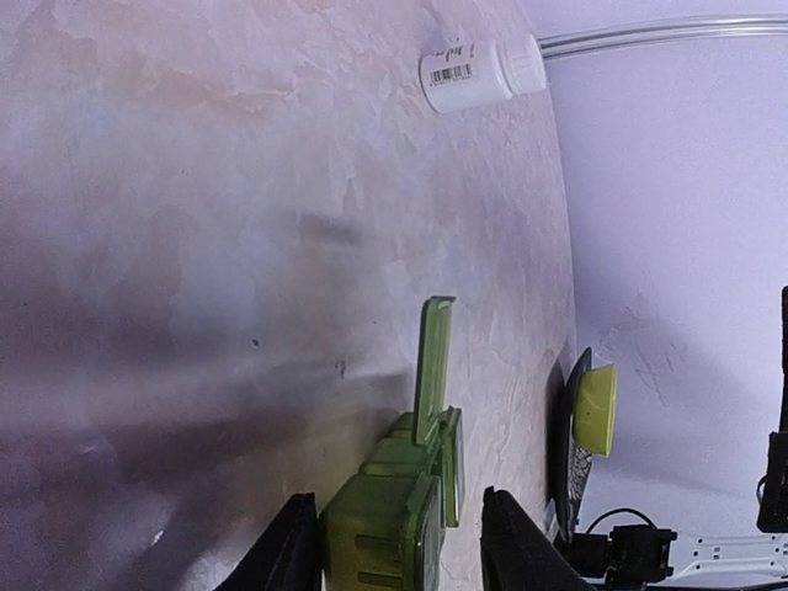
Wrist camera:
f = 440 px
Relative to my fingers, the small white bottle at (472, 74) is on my right.
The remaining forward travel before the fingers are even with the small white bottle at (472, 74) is 15cm.
